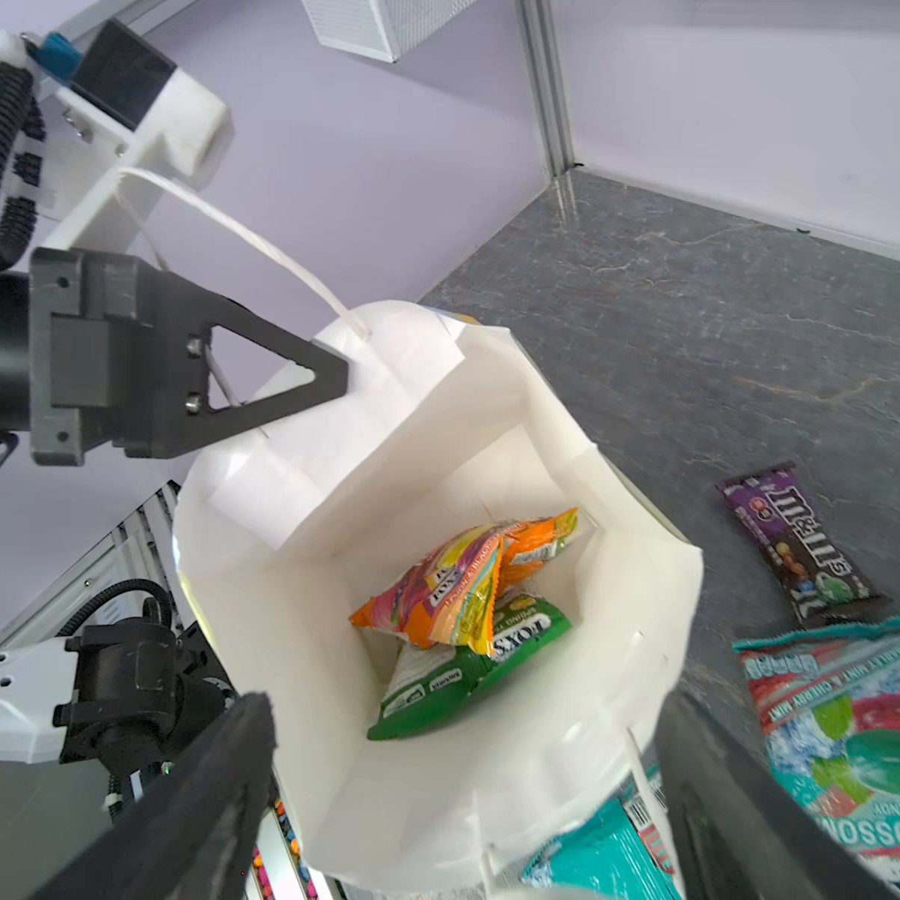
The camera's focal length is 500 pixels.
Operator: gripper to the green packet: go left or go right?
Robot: left
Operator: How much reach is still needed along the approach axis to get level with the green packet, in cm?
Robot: about 16 cm
